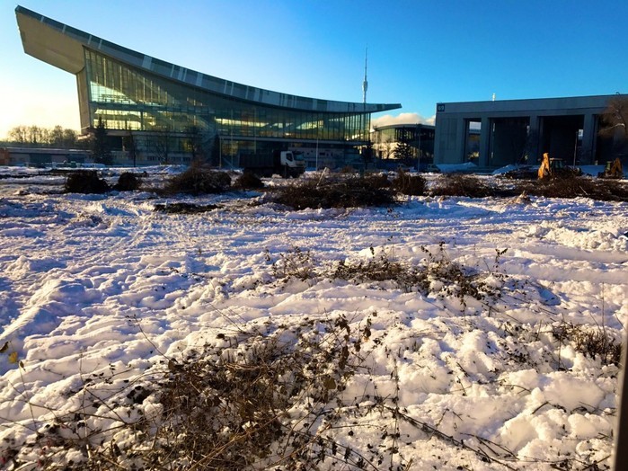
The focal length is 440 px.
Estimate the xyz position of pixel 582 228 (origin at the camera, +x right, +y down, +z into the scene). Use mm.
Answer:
(6381, -159, 10329)

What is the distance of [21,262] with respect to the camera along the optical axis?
7259 mm

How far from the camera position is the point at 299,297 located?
5414 millimetres

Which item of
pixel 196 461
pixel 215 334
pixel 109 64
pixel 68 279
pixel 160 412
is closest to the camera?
pixel 196 461

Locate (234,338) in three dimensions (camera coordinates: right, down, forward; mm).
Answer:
(-775, 1009, 4266)

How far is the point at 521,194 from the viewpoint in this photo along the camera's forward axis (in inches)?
754

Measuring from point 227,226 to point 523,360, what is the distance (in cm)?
916

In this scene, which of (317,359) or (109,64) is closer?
(317,359)

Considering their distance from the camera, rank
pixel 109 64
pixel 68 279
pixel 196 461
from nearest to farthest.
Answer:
pixel 196 461
pixel 68 279
pixel 109 64

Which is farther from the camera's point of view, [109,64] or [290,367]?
[109,64]

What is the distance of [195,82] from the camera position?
253 ft

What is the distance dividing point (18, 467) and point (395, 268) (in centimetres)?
477

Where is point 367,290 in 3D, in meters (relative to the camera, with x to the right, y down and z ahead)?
(0.69, 0.71, 5.56)

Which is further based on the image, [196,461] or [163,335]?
[163,335]

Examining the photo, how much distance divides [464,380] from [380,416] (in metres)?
0.85

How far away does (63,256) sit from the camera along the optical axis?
26.0ft

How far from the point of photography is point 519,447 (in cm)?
268

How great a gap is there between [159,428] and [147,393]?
0.53 m

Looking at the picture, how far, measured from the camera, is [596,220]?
12.2 metres

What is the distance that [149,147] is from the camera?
74.2 m

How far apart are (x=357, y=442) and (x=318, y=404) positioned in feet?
1.65

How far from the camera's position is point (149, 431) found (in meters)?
2.95

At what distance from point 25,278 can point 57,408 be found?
13.5ft
